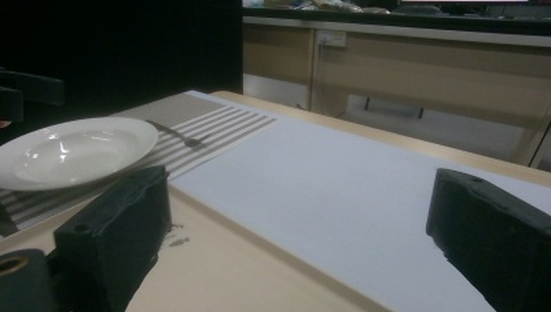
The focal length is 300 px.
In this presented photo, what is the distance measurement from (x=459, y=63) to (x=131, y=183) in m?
1.593

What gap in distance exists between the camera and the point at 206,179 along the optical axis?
39.6 cm

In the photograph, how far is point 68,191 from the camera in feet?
1.215

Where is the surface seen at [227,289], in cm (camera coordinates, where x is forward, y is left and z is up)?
(24.5, 4.0, -11.0)

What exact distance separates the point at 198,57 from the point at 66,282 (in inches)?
41.79

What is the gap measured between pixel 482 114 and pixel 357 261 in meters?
1.442

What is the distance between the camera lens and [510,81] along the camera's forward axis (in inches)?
50.39

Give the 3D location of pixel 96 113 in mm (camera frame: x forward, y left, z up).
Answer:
(725, 440, 105)

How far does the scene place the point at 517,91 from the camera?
50.43 inches

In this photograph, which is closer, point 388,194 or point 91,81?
point 388,194

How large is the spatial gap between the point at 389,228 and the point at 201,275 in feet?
0.640

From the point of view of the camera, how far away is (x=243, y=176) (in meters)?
0.401

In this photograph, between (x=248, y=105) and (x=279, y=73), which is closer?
(x=248, y=105)

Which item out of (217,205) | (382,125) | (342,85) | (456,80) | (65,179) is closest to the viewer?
(217,205)

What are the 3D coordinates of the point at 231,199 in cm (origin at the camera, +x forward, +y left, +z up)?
(35.7, 5.3, -5.3)

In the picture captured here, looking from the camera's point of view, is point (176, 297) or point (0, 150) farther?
point (0, 150)

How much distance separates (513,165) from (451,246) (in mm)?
494

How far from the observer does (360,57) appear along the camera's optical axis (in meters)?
1.578

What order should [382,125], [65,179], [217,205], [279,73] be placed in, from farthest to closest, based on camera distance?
[382,125]
[279,73]
[65,179]
[217,205]

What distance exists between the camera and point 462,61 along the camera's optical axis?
1339mm

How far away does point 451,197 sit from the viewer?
0.075m

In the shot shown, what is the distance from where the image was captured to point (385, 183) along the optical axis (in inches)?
15.36

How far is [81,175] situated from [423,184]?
452 millimetres
